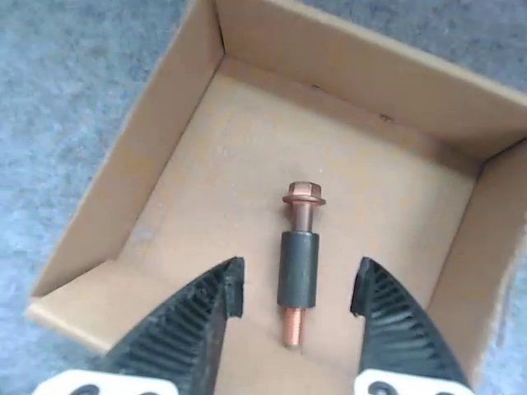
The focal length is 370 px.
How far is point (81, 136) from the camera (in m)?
0.20
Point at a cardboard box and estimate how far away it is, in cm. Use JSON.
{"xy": [269, 94], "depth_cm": 19.6}
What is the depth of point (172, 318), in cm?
9.3
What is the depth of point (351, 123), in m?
0.19
